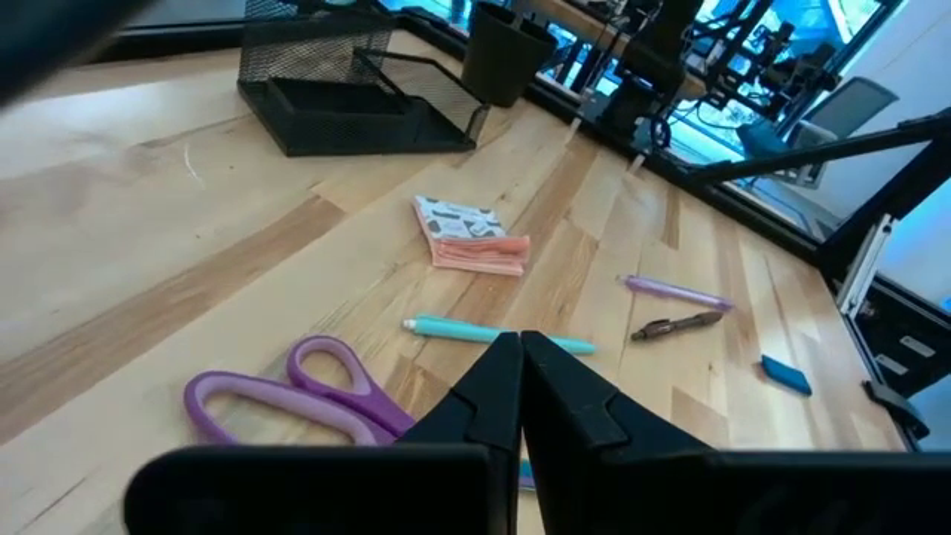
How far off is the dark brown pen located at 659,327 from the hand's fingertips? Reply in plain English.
Distance from the claw tips to the dark brown pen located at 659,327 is estimated at 12 inches.
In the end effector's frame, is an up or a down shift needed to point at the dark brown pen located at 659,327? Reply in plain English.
In the gripper's own frame, pointing straight at the dark brown pen located at 659,327 requires the gripper to move down.
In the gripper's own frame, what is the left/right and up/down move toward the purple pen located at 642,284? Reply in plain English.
To center the purple pen located at 642,284 on the tool axis, the gripper moves 5 inches right and 4 inches down.
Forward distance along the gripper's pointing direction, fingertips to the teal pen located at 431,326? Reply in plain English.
Along the tool axis, the teal pen located at 431,326 sits beyond the tool tip by 6 inches.
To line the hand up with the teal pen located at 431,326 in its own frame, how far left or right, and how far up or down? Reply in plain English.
Aligning the claw with the teal pen located at 431,326 in the gripper's frame takes 2 inches left and 3 inches down.
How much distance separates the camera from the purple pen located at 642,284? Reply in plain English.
From where the picture was taken, the purple pen located at 642,284 is about 17 inches away.
